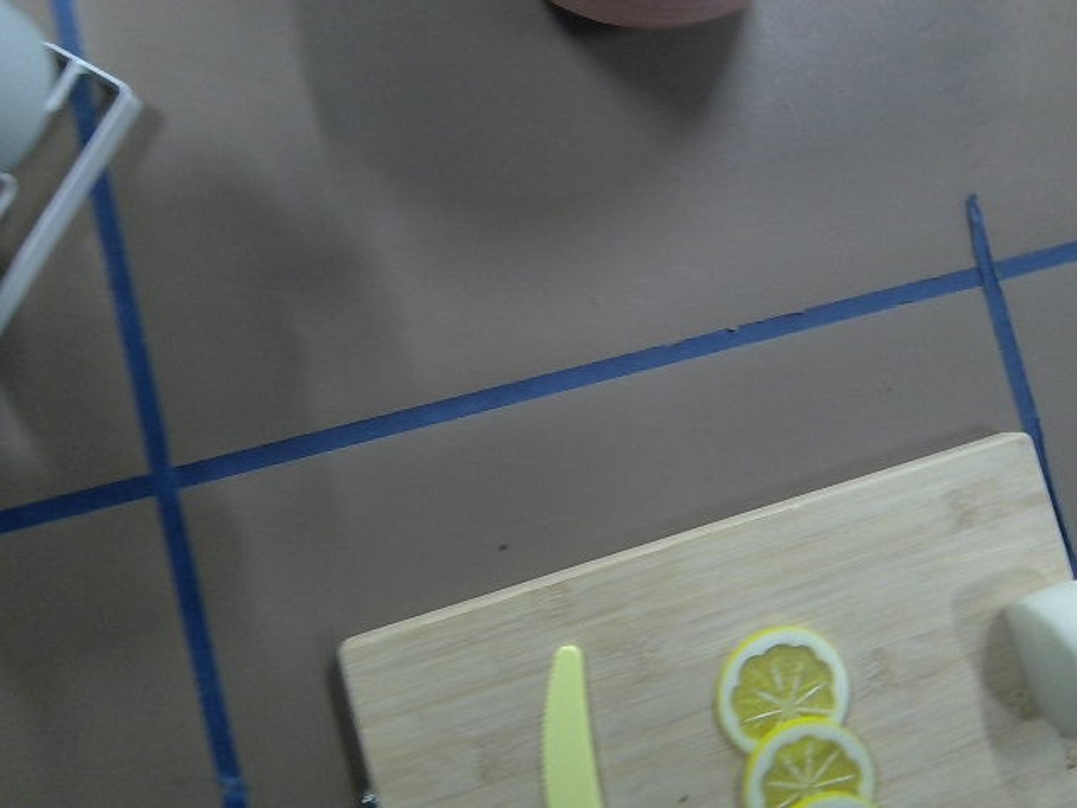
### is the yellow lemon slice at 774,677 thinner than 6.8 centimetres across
Yes

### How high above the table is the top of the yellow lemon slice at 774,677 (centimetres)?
Approx. 1.8 centimetres

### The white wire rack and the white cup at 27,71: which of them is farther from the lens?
The white wire rack

